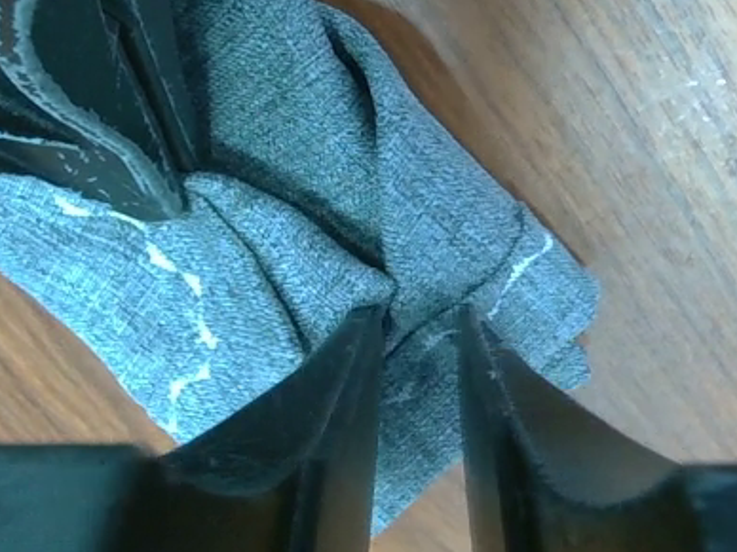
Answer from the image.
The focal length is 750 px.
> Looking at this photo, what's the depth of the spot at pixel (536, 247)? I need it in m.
0.152 m.
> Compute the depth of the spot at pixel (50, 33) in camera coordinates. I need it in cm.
8.0 cm.
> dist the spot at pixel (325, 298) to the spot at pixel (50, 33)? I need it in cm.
8.1 cm.
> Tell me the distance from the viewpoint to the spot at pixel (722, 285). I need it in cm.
16.4 cm.
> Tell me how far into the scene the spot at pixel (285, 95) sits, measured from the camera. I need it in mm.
147 mm.
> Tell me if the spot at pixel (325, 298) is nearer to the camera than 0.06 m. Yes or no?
No.
